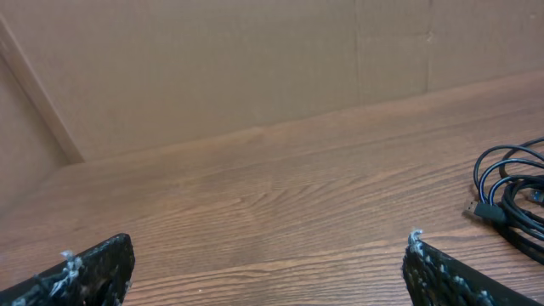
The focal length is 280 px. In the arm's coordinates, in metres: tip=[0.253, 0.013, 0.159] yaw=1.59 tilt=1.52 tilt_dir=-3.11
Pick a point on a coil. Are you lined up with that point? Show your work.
Coil: at (510, 191)
Where the gripper would land if it went straight down: below the picture
Gap right in the picture ≈ 0.217 m
Gap up in the picture ≈ 0.156 m
Picture right, in the arm's axes = (cos(yaw), sin(yaw)) = (cos(1.59), sin(1.59)) = (-0.019, 1.000)
Picture up, in the arm's axes = (-sin(yaw), cos(yaw)) = (-1.000, -0.019)
Move = gap right * picture right + gap up * picture up = 0.217 * (-0.019, 1.000) + 0.156 * (-1.000, -0.019) = (-0.160, 0.214) m
New position = tip + move = (0.253, 0.013) + (-0.160, 0.214) = (0.093, 0.227) m
Distance to move = sqrt((-0.160)^2 + 0.214^2) = 0.267 m
Lined up (within 0.02 m)? 0.267 >= 0.02, so no
